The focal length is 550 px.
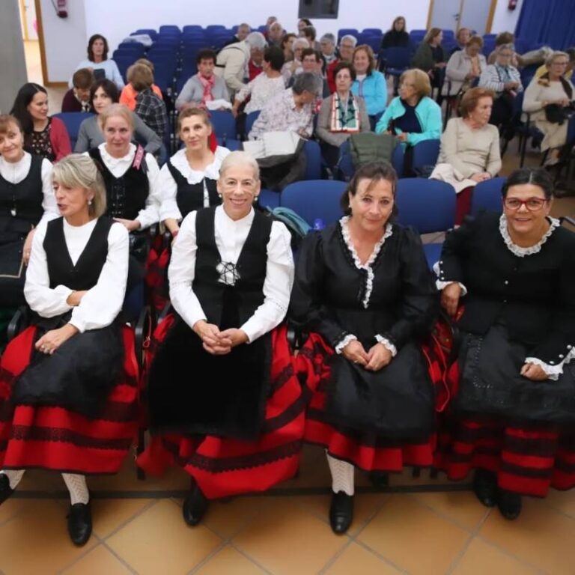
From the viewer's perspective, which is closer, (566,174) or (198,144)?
(198,144)

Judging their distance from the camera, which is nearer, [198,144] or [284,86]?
[198,144]

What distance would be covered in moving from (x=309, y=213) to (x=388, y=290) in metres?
1.11

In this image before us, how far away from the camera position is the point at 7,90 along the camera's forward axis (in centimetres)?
557

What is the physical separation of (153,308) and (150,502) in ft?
2.88

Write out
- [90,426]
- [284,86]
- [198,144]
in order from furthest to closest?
[284,86], [198,144], [90,426]

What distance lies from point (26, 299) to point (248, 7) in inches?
463

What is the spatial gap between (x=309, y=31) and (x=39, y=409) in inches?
309

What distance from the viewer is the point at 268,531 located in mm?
2109

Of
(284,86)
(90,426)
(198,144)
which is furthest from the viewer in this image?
(284,86)

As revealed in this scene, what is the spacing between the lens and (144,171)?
299 cm

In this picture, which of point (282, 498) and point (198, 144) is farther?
point (198, 144)

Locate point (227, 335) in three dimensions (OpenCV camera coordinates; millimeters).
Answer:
(-221, 180, 2061)

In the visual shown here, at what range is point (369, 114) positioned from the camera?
18.1 ft

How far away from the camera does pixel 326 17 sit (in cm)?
1241

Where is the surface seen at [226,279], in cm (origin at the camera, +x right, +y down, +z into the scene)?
(-25, -3, 226)

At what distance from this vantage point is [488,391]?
79.4 inches

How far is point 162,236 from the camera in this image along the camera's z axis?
2984 mm

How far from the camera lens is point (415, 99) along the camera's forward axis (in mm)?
4375

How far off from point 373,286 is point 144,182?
1.49 m

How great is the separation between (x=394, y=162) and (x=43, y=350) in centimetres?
282

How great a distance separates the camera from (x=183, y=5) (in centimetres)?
1182

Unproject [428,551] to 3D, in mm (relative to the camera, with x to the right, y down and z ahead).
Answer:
(524, 980, 2057)
